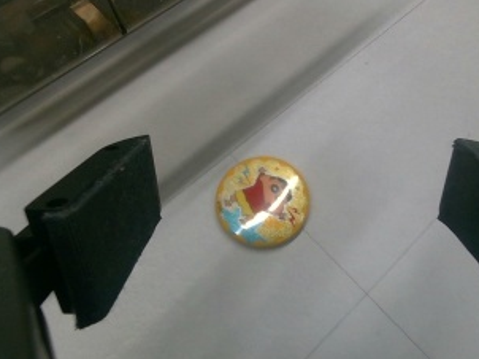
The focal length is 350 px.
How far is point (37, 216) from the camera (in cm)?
6.2
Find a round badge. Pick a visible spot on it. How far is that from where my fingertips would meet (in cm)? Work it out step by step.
Where the fingertips would meet: pixel (292, 172), depth ~ 10.8 cm
Round badge: pixel (262, 191), depth ~ 16.0 cm
Forward = object depth - fingertip depth = 16.0 - 10.8 = 5.2 cm
Right of the fingertips ~ -1.2 cm
Down from the fingertips ~ 0.6 cm
Straight-line distance = sqrt(forward**2 + right**2 + down**2) = sqrt(5.2**2 + (-1.2)**2 + 0.6**2) = 5.4 cm
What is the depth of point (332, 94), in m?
0.19
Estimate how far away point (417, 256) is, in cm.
15.6
